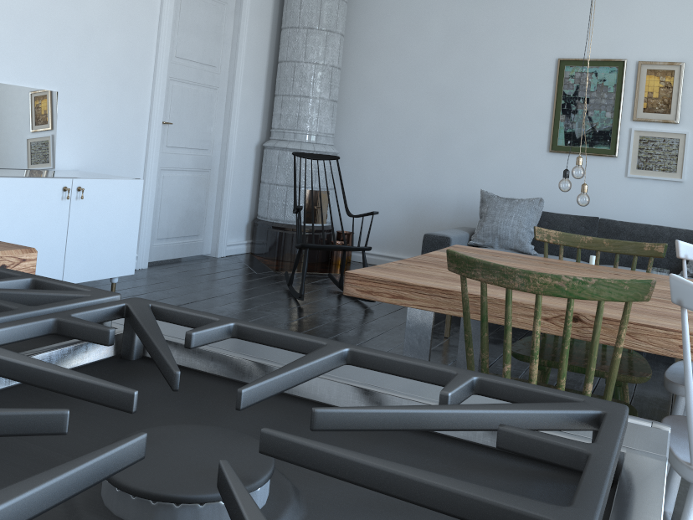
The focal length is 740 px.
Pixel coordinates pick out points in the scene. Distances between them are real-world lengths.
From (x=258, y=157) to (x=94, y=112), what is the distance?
2.17 m

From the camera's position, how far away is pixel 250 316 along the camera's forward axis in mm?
4507

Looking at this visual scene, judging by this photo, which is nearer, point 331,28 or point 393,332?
point 393,332

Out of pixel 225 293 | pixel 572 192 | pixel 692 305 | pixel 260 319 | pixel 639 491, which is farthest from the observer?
pixel 572 192

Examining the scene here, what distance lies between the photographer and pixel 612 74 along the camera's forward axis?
603 centimetres

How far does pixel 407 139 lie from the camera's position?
6.85 meters

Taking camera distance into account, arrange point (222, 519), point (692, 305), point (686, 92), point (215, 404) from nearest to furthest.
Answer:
point (222, 519) → point (215, 404) → point (692, 305) → point (686, 92)

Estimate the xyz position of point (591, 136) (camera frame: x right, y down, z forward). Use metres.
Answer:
(2.08, -1.04, 6.15)

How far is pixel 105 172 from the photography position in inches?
204

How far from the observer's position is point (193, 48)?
5883mm

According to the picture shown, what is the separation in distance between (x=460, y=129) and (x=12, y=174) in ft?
13.1

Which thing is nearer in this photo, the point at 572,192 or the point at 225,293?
the point at 225,293

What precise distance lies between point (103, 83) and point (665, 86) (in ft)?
14.4

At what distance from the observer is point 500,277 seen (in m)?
1.69

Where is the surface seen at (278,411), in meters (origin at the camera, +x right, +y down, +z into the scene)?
(-0.04, 0.09, 0.44)

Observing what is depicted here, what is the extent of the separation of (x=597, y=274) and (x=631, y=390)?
1.56 metres

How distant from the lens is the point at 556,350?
253 cm

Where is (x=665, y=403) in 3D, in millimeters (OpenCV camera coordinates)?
(1516, 670, 3629)

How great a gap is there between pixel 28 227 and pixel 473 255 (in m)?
2.54

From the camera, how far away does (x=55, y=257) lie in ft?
13.7

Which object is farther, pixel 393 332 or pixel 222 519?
pixel 393 332

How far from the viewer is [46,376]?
1.17ft

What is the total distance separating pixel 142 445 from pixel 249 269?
5.90m
